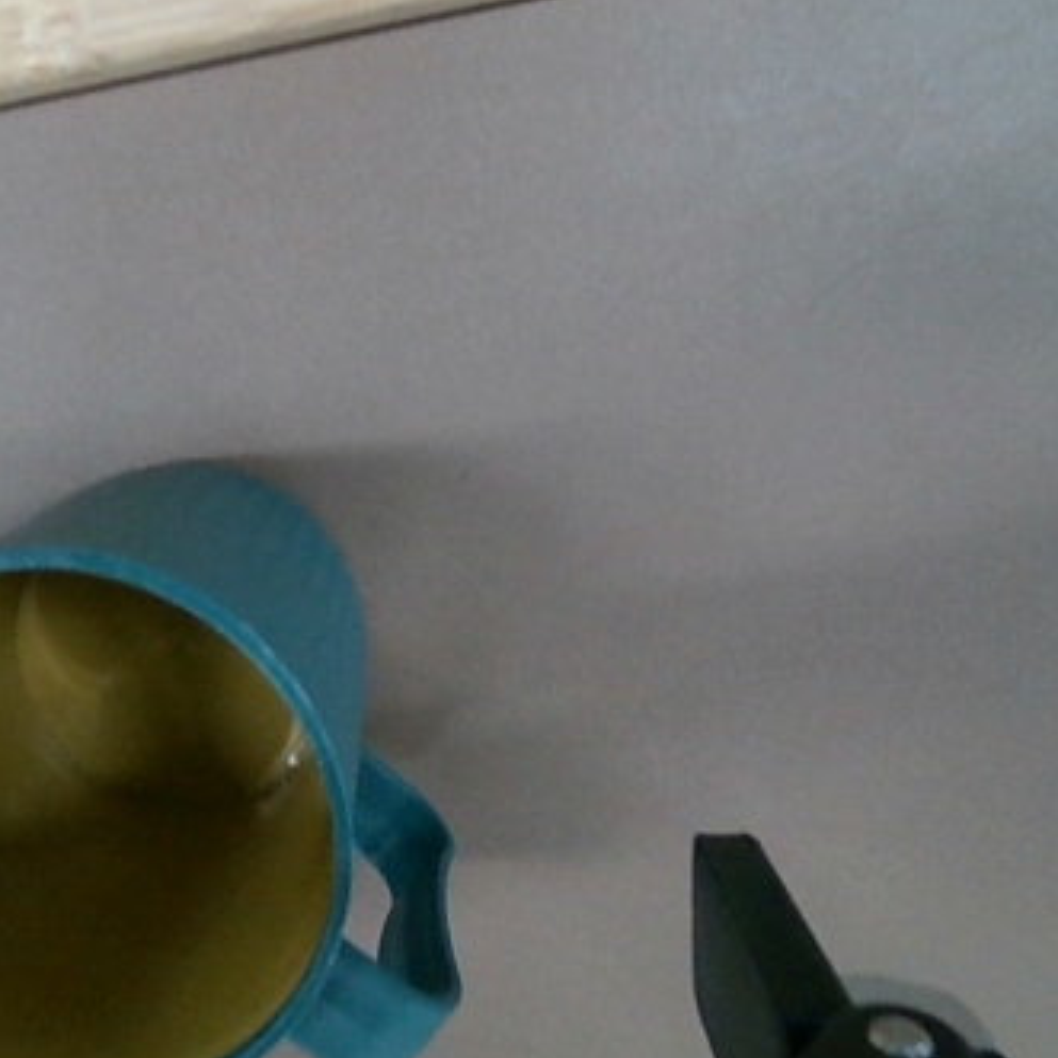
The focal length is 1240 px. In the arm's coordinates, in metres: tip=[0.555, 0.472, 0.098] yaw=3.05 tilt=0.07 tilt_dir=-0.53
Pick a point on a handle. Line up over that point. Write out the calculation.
Handle: pixel (385, 1002)
Spot straight below the gripper: (330, 854)
Offset right in the picture ≈ 0.007 m
Offset up in the picture ≈ -0.028 m
Picture right, in the arm's axes = (cos(yaw), sin(yaw)) = (cos(3.05), sin(3.05)) = (-0.996, 0.091)
Picture up, in the arm's axes = (-sin(yaw), cos(yaw)) = (-0.091, -0.996)
Move = offset right × picture right + offset up × picture up = 0.007 × (-0.996, 0.091) + (-0.028) × (-0.091, -0.996) = (-0.004, 0.029) m
Target = tip + move = (0.555, 0.472) + (-0.004, 0.029) = (0.551, 0.501) m
Distance to move = √((-0.004)² + 0.029²) = 0.029 m
Lined up before moving (within 0.02 m)? 0.029 ≥ 0.02, so no
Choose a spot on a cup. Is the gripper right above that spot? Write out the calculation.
Cup: pixel (116, 704)
Spot straight below the gripper: (330, 854)
Offset right in the picture ≈ -0.055 m
Offset up in the picture ≈ -0.010 m (measured parallel to the ground, though from here the point appears above the landing spot)
Picture right, in the arm's axes = (cos(yaw), sin(yaw)) = (cos(3.05), sin(3.05)) = (-0.996, 0.091)
Picture up, in the arm's axes = (-sin(yaw), cos(yaw)) = (-0.091, -0.996)
Move = offset right × picture right + offset up × picture up = -0.055 × (-0.996, 0.091) + (-0.010) × (-0.091, -0.996) = (0.056, 0.005) m
Target = tip + move = (0.555, 0.472) + (0.056, 0.005) = (0.611, 0.477) m
Distance to move = √(0.056² + 0.005²) = 0.056 m
Lined up (within 0.02 m)? 0.056 ≥ 0.02, so no
